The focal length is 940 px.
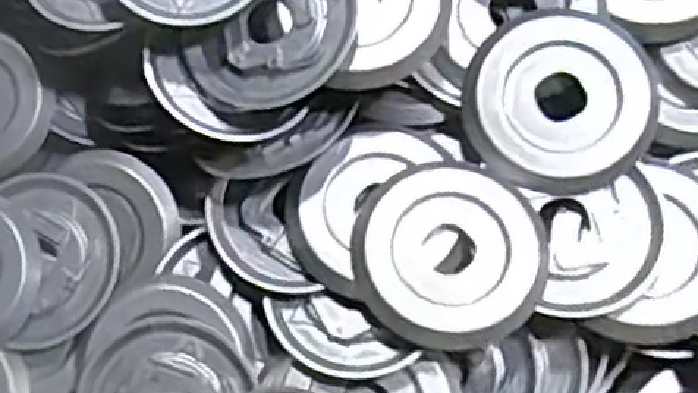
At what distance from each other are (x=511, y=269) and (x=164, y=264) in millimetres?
164

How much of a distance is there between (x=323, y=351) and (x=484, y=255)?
0.085 meters

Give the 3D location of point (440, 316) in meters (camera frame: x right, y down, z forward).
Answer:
(0.039, 0.052, 0.424)

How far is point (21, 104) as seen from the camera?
46.8cm

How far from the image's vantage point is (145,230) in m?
0.461

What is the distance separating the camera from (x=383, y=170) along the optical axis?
1.476 feet

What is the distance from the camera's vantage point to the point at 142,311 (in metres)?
0.442

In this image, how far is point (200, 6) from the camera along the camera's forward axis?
0.428 m

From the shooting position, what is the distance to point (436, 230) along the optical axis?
43.5cm

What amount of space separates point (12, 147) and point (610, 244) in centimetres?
29.5

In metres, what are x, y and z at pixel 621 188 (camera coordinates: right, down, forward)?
(0.125, -0.004, 0.457)

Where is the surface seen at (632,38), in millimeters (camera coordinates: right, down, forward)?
(131, -74, 456)

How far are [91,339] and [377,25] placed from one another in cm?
20.1

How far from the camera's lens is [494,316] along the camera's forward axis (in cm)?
42.4

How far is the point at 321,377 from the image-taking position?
438mm

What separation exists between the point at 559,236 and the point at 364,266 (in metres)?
0.092

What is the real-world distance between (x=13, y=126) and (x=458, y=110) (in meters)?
0.226

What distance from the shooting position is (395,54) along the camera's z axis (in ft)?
1.433
